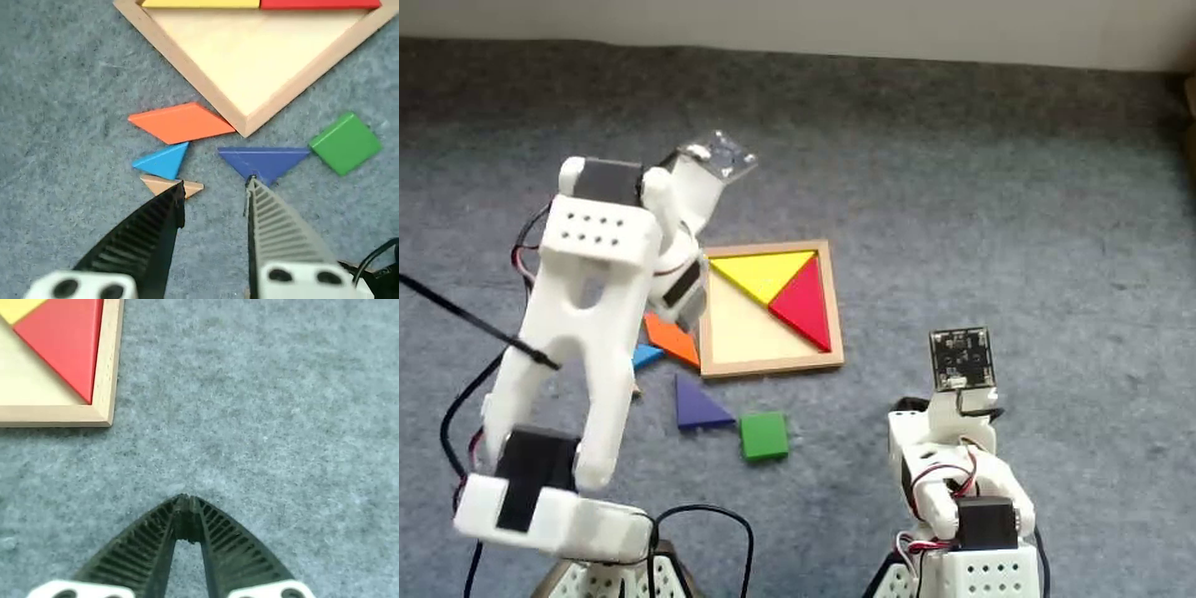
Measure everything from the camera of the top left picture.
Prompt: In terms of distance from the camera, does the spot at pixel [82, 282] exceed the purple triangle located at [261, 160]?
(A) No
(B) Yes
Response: (A)

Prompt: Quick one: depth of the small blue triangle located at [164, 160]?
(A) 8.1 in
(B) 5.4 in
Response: (A)

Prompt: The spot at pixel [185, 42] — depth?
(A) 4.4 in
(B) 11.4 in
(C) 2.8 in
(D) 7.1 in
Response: (D)

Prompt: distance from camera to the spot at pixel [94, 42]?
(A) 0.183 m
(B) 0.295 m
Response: (A)

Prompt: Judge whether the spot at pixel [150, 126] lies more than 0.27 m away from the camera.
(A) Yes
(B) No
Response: (B)

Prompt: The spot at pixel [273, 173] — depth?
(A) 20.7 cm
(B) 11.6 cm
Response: (A)

